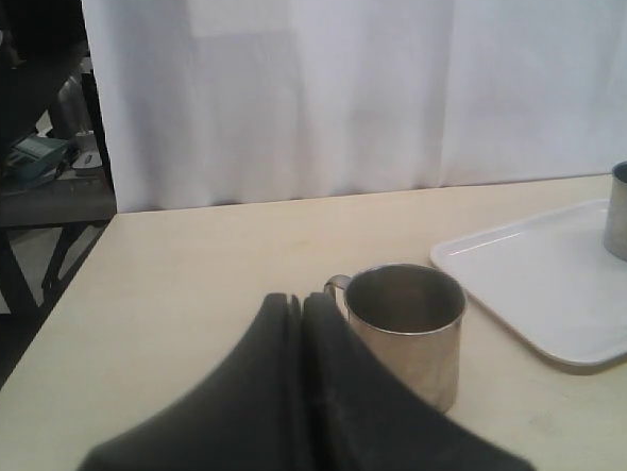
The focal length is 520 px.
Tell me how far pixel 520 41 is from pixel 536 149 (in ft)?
0.46

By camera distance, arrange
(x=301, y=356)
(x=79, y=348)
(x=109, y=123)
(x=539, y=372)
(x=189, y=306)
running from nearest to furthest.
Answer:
(x=301, y=356) < (x=539, y=372) < (x=79, y=348) < (x=189, y=306) < (x=109, y=123)

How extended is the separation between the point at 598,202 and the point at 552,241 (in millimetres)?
112

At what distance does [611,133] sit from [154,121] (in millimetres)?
561

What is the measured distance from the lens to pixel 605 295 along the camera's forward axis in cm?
46.7

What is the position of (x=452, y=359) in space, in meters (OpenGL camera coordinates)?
(0.091, -0.081, -0.350)

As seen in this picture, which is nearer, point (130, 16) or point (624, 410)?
point (624, 410)

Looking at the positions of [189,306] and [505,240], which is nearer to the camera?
[189,306]

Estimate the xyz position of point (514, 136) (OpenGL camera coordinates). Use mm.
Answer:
(250, 123, -653)

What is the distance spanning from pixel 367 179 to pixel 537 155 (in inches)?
8.48

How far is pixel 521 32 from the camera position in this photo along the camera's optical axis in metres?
0.59

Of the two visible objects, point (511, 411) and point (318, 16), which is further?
point (318, 16)

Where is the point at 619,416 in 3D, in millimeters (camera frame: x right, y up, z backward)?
(201, -119, -356)

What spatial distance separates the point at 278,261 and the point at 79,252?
23.94 inches

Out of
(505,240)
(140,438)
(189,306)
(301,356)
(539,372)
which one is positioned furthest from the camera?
(505,240)

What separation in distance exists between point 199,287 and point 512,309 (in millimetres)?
293

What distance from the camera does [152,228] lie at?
65.1cm

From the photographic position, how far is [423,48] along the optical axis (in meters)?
0.59

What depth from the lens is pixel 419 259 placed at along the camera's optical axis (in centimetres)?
54.1

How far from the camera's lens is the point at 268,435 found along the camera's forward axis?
0.205ft

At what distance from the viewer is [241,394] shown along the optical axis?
74mm

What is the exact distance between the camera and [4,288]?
93.1cm

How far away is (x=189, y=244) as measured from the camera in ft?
1.99
